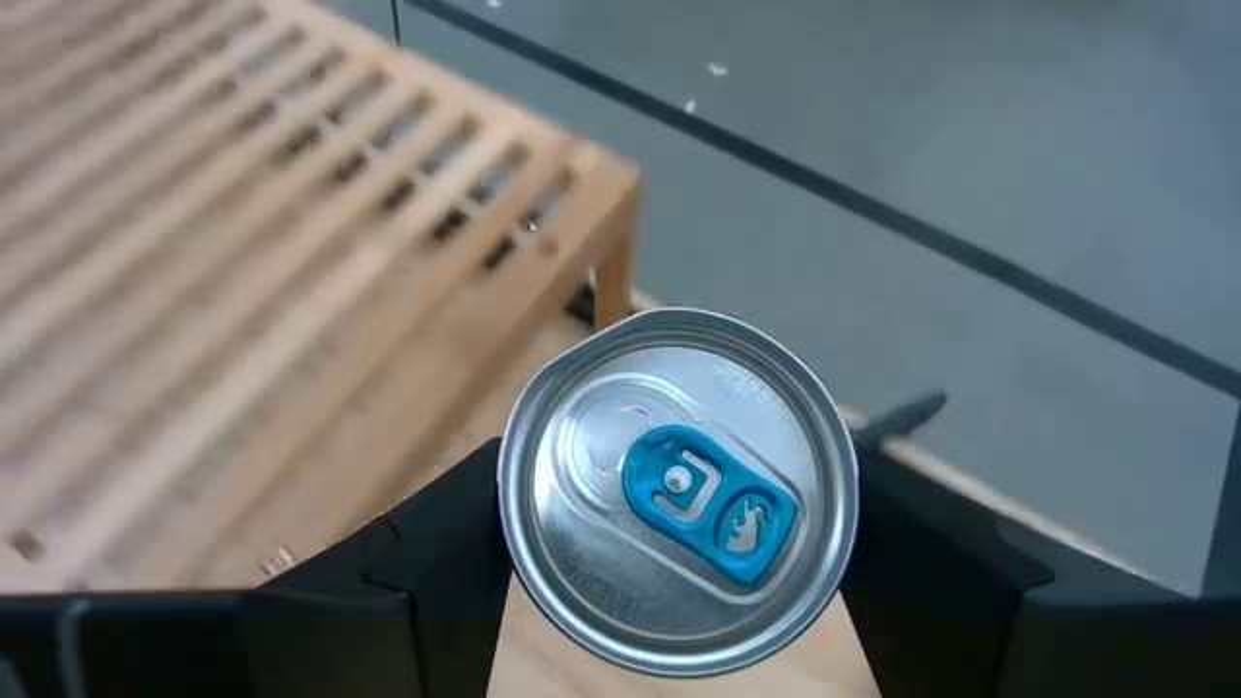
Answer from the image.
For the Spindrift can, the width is 49 millimeters.
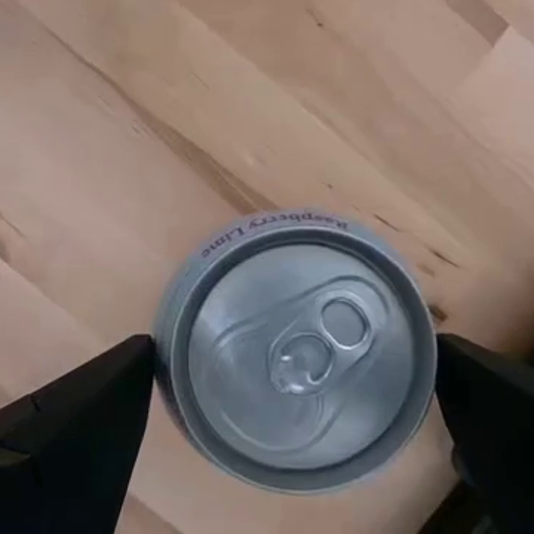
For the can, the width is 57 millimeters.
